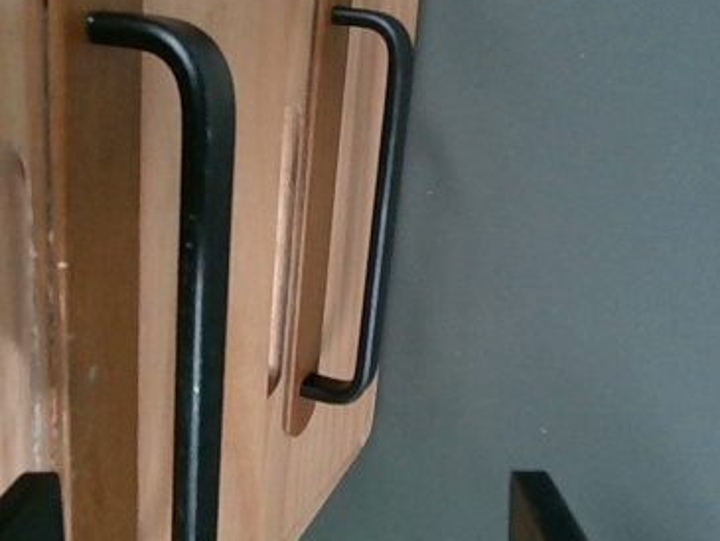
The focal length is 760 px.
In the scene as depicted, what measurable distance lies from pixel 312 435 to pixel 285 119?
0.173m

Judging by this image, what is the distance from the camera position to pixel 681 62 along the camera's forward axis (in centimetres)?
37.6

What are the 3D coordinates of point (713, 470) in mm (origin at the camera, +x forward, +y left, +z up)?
(434, -195, -110)

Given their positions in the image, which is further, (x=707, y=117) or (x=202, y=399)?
(x=707, y=117)

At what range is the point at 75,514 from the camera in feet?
0.626

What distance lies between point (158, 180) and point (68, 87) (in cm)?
4.3

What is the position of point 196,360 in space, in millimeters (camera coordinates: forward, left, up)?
(175, 38, -20)

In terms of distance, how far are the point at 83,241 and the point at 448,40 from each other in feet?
0.964

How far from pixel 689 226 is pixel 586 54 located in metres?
0.103

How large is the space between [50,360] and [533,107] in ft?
1.006

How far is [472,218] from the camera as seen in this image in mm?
441

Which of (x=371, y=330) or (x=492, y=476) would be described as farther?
(x=492, y=476)

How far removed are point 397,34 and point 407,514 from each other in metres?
0.343

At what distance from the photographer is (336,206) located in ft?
1.119

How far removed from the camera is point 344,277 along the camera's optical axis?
0.374 meters

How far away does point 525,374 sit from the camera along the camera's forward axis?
457 mm

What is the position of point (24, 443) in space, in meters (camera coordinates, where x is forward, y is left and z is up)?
(0.177, 0.079, -0.041)

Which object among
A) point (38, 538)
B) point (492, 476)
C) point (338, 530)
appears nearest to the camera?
point (38, 538)

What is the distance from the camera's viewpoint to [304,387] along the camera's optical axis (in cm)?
34.4

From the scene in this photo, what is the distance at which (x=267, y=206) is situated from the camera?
278 millimetres

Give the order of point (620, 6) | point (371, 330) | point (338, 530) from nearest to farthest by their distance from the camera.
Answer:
point (371, 330) → point (620, 6) → point (338, 530)

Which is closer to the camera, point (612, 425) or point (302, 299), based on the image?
point (302, 299)

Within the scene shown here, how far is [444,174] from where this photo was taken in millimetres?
439
